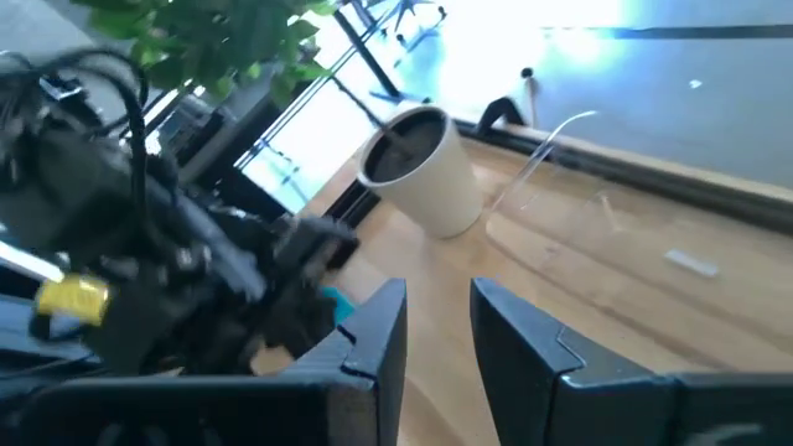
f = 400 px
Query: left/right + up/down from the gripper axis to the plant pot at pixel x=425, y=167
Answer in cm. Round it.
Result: right: 1 / down: 4
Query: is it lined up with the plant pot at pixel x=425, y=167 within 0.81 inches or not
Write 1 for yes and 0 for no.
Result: 0
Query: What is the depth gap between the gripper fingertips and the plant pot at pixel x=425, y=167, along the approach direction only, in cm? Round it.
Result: 34
